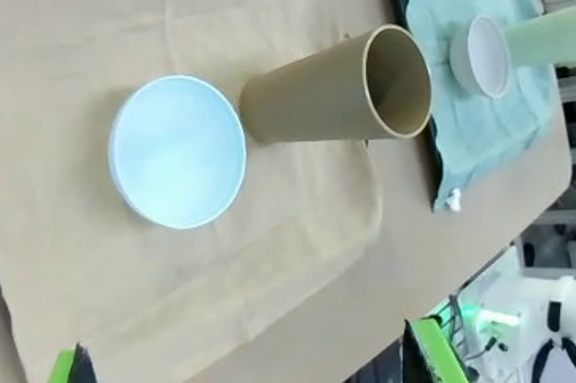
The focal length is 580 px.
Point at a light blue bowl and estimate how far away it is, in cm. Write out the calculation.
Pixel: (175, 154)
Endpoints: (177, 77), (177, 228)
Apparent size = 228 - 77 = 151 px
Actual size ≈ 11.3 cm
Distance from the camera = focal length * actual size / apparent size = 580 * 11.3 / 151 = 43.4 cm
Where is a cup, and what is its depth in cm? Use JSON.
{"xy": [363, 88], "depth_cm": 40.4}
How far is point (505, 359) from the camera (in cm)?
102.9
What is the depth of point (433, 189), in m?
0.73
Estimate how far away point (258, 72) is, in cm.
54.5
